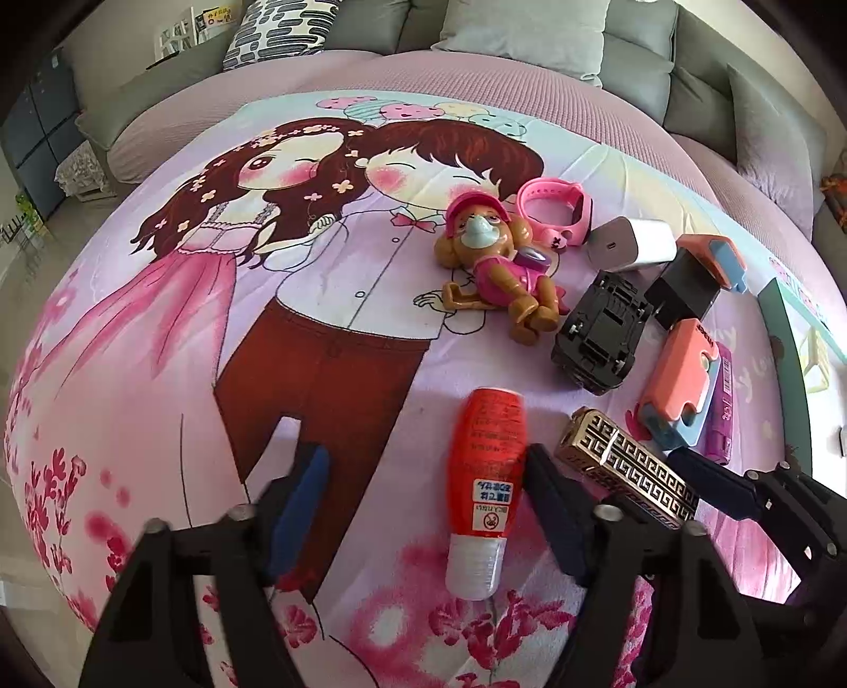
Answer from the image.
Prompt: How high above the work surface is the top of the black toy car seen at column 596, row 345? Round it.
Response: Its top is 3 cm up.

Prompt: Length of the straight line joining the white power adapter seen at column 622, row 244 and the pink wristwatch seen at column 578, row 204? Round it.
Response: That's roughly 5 cm.

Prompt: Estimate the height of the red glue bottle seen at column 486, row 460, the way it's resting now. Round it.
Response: Its top is 2 cm up.

